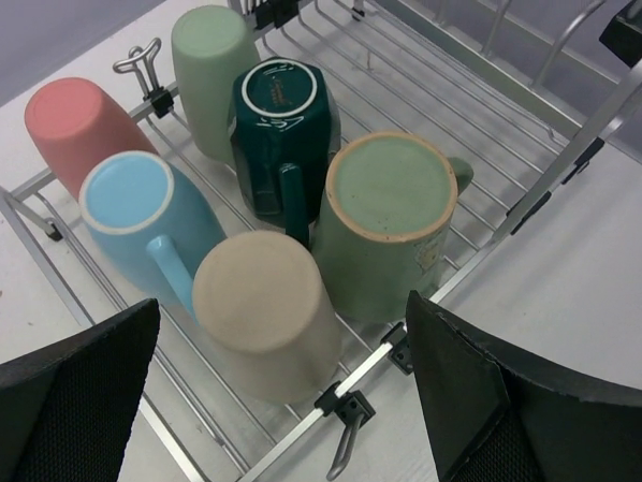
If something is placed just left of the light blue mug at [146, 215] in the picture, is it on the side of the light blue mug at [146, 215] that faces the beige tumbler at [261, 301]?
no
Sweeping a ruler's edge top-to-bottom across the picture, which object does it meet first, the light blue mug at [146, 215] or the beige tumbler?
the light blue mug
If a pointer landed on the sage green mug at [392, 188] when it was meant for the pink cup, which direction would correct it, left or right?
left
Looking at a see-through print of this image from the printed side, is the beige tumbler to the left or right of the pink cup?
right
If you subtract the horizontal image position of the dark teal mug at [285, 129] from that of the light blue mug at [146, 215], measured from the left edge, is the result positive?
no
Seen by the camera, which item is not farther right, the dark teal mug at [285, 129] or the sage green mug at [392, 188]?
the dark teal mug
